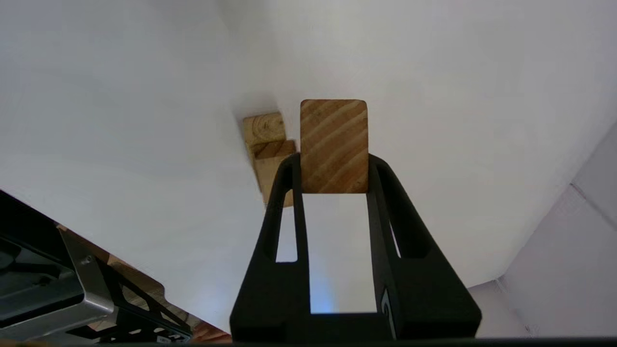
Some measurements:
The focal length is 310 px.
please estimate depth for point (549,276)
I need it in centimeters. 54.0 centimeters
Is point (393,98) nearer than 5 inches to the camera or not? no
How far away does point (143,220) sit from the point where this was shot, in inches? 11.6 inches
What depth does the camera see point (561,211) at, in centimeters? 46.9 centimeters
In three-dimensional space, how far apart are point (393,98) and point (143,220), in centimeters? 25.4 centimeters
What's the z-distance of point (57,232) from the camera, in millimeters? 356 millimeters
